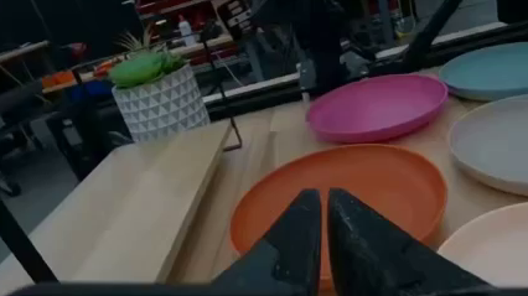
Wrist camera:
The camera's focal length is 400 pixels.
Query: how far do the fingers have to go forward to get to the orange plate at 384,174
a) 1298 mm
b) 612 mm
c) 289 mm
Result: c) 289 mm
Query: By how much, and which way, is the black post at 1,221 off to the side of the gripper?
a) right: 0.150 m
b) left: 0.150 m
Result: b) left: 0.150 m
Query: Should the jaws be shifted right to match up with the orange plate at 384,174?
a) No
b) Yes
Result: b) Yes
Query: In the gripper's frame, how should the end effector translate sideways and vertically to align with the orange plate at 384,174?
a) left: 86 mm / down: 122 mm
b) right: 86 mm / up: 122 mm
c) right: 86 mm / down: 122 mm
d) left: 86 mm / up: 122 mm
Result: c) right: 86 mm / down: 122 mm
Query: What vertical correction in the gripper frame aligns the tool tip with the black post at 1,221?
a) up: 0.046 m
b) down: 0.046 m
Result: b) down: 0.046 m
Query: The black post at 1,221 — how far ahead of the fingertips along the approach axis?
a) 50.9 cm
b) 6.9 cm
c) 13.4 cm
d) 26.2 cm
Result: b) 6.9 cm
